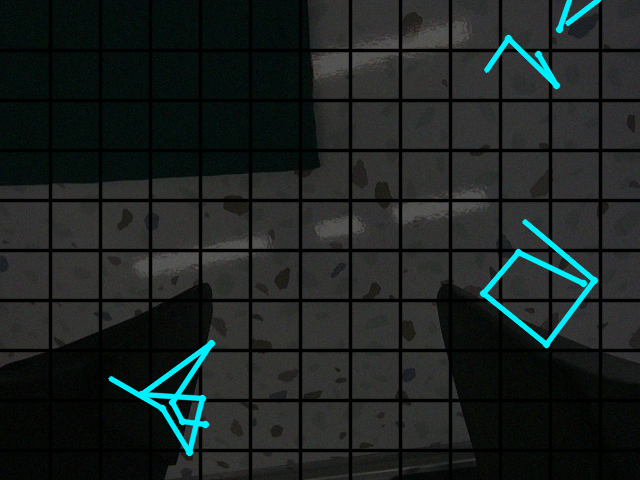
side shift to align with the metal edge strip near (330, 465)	right by 0.004m
